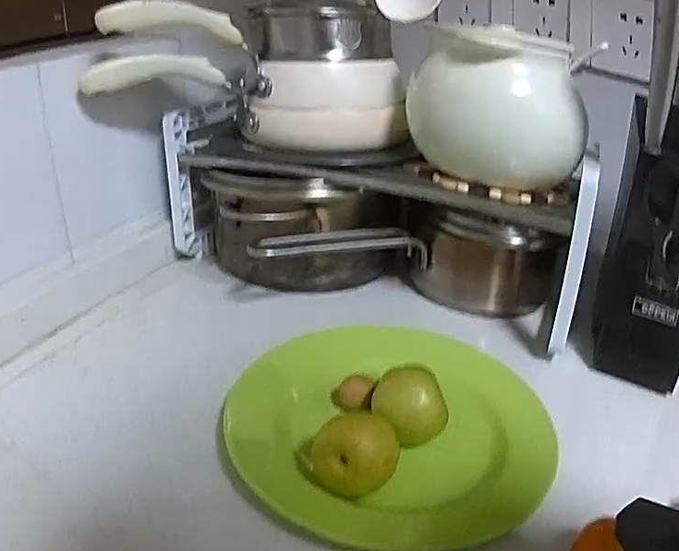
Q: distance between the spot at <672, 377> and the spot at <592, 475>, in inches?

5.9

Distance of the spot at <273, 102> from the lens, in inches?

19.7

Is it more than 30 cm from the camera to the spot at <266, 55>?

yes

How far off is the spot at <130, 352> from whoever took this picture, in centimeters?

44.5

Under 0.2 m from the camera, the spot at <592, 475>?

no

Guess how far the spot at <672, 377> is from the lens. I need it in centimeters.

42.5

